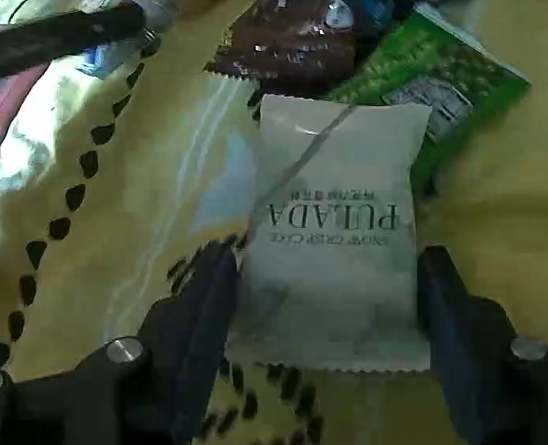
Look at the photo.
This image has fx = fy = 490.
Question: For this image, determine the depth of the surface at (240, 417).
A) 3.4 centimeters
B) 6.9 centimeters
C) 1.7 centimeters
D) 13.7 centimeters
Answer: D) 13.7 centimeters

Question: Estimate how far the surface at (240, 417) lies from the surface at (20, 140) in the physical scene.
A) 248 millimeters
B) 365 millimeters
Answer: A) 248 millimeters

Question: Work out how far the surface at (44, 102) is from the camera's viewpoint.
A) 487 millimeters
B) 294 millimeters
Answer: B) 294 millimeters

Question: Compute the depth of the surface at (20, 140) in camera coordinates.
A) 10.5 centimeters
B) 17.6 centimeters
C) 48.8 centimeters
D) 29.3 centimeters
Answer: D) 29.3 centimeters

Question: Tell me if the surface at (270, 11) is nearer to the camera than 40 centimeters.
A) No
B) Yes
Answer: B) Yes

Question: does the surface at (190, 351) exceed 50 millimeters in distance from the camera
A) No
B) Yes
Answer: B) Yes

